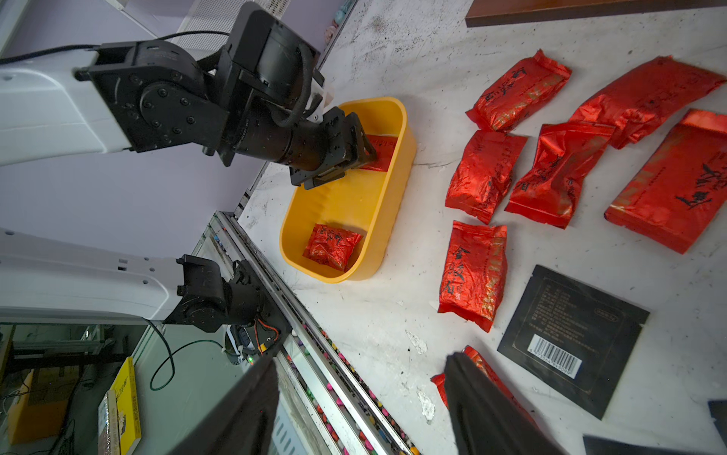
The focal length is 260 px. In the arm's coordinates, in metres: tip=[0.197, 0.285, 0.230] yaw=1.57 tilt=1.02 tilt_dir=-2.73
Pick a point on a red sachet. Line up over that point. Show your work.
Red sachet: pixel (640, 100)
Where the gripper would land: (477, 356)
Error right in the picture ≈ 0.172 m
Error up in the picture ≈ 0.189 m
Picture right, in the arm's axes = (cos(yaw), sin(yaw)) = (cos(1.57), sin(1.57)) = (0.001, 1.000)
Picture up, in the arm's axes = (-sin(yaw), cos(yaw)) = (-1.000, 0.001)
Move = error right × picture right + error up × picture up = 0.172 × (0.001, 1.000) + 0.189 × (-1.000, 0.001) = (-0.189, 0.172) m
Goal = tip + move = (0.197, 0.285) + (-0.189, 0.172) = (0.008, 0.457) m
Length of the move = √((-0.189)² + 0.172²) = 0.256 m
Lined up before the move (within 0.02 m)? 0.256 ≥ 0.02, so no
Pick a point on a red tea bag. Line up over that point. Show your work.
Red tea bag: pixel (521, 92)
Where the gripper would land: (477, 356)
Error right in the picture ≈ 0.097 m
Error up in the picture ≈ 0.251 m
Picture right, in the arm's axes = (cos(yaw), sin(yaw)) = (cos(1.57), sin(1.57)) = (0.001, 1.000)
Picture up, in the arm's axes = (-sin(yaw), cos(yaw)) = (-1.000, 0.001)
Move = error right × picture right + error up × picture up = 0.097 × (0.001, 1.000) + 0.251 × (-1.000, 0.001) = (-0.251, 0.097) m
Goal = tip + move = (0.197, 0.285) + (-0.251, 0.097) = (-0.054, 0.382) m
Length of the move = √((-0.251)² + 0.097²) = 0.269 m
Lined up before the move (within 0.02 m)? 0.269 ≥ 0.02, so no
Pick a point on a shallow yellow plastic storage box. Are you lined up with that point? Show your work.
Shallow yellow plastic storage box: pixel (357, 203)
Where the gripper would land: (477, 356)
Error right in the picture ≈ -0.141 m
Error up in the picture ≈ 0.202 m
Picture right, in the arm's axes = (cos(yaw), sin(yaw)) = (cos(1.57), sin(1.57)) = (0.001, 1.000)
Picture up, in the arm's axes = (-sin(yaw), cos(yaw)) = (-1.000, 0.001)
Move = error right × picture right + error up × picture up = -0.141 × (0.001, 1.000) + 0.202 × (-1.000, 0.001) = (-0.202, -0.141) m
Goal = tip + move = (0.197, 0.285) + (-0.202, -0.141) = (-0.005, 0.144) m
Length of the move = √((-0.202)² + (-0.141)²) = 0.246 m
Lined up (within 0.02 m)? 0.246 ≥ 0.02, so no
